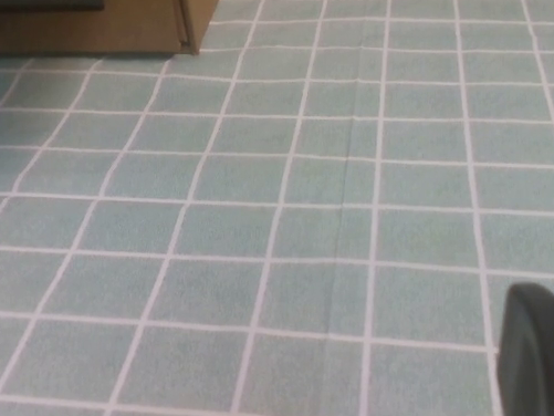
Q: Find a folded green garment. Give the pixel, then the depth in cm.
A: Not found
